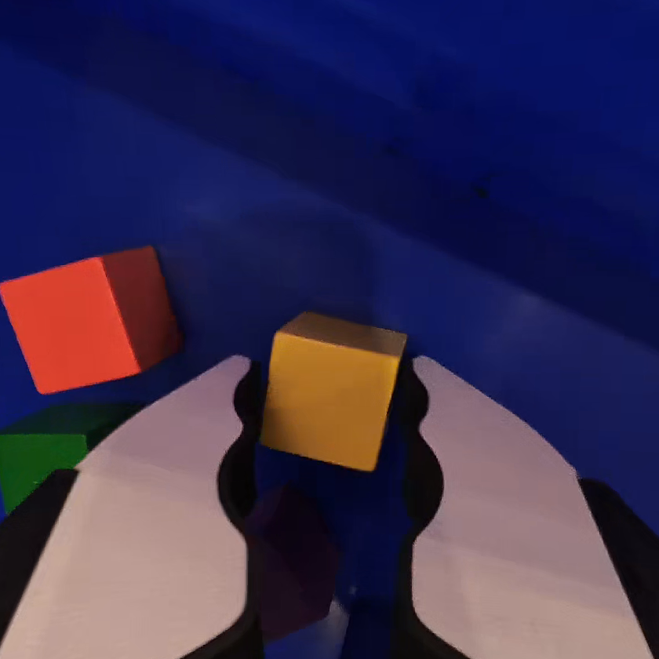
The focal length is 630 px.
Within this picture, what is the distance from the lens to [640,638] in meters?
0.07

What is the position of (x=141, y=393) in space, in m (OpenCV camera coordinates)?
(-0.049, 0.019, 0.164)

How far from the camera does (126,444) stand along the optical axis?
9.8cm

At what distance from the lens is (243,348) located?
156 millimetres

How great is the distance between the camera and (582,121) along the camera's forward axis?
65 millimetres

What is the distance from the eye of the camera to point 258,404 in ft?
0.39

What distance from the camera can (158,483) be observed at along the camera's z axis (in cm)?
9.0

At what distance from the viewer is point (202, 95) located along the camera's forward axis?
0.15m

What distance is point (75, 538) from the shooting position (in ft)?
0.26

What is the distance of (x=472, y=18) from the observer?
55mm
